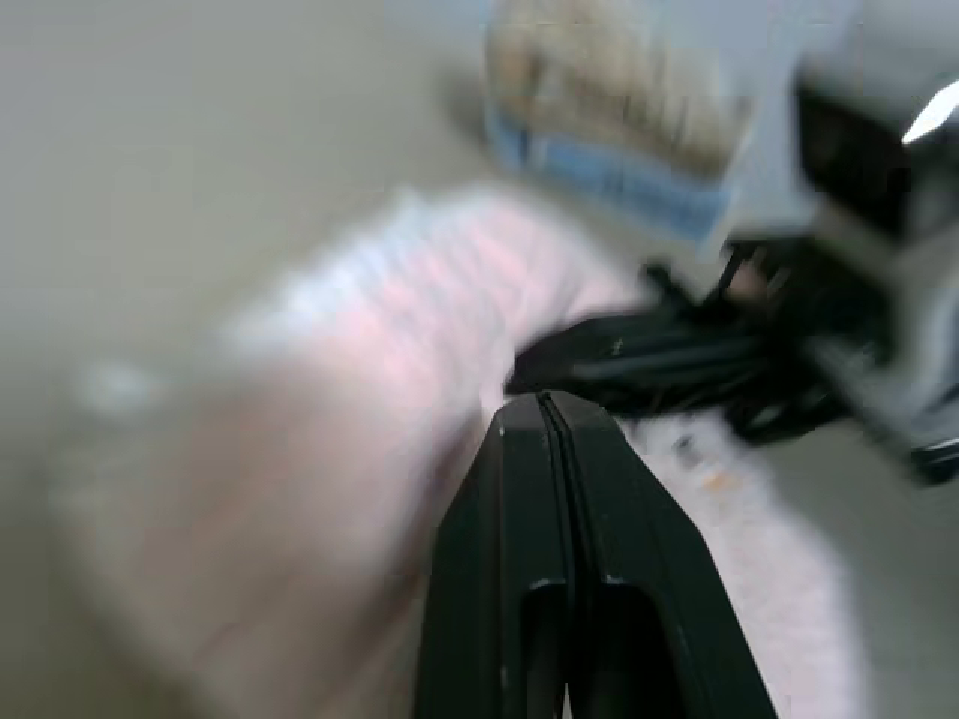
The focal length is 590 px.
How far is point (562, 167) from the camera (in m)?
0.348
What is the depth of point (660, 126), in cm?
32.7
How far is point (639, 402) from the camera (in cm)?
15.0
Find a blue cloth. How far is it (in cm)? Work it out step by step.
Pixel: (684, 205)
Opposite edges: (488, 135), (722, 219)
Size in pixels = sqrt((722 - 488)**2 + (219 - 135)**2) = 249 px
Real size ~ 15.5 cm
Depth = focal length * real size / size in pixels = 590 * 15.5 / 249 = 36.7 cm
